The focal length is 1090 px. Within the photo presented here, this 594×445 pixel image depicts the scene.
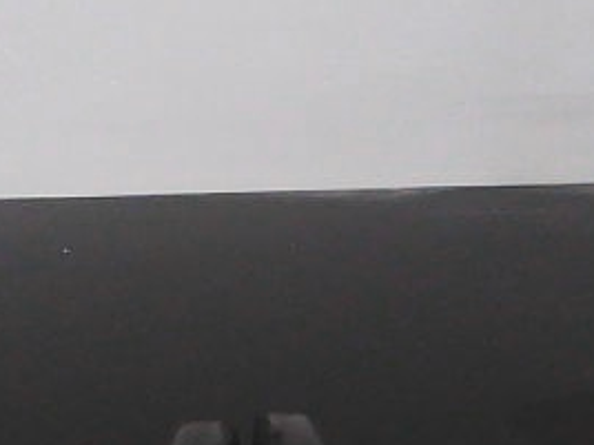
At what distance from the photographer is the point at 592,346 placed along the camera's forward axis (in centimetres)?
61.1

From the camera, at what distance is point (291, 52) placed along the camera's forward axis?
845 millimetres

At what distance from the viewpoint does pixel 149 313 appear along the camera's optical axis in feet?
2.150

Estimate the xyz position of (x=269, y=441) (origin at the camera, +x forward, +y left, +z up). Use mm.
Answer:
(114, 3, -23)

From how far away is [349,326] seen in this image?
2.081 ft

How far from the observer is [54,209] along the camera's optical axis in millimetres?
837

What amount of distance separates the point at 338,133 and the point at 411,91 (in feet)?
0.214

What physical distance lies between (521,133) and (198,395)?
0.426m

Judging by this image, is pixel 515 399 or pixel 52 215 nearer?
pixel 515 399

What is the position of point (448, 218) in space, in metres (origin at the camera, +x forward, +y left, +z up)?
(0.810, -0.111, 0.003)

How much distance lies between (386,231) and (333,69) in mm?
148

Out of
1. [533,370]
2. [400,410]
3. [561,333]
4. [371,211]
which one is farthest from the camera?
[371,211]

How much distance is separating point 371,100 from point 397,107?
0.022m

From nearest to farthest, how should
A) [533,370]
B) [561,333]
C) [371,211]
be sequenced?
[533,370]
[561,333]
[371,211]

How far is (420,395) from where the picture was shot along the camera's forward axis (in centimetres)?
55.7

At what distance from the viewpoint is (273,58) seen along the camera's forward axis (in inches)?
33.33

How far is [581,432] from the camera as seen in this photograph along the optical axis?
521mm

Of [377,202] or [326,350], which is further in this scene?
[377,202]

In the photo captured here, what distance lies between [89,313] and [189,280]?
0.075 m

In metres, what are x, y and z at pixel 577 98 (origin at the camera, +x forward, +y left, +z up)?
(0.874, -0.218, 0.097)

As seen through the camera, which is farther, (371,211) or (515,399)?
(371,211)

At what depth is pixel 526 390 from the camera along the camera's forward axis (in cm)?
56.2

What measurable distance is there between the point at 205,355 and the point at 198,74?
0.311m
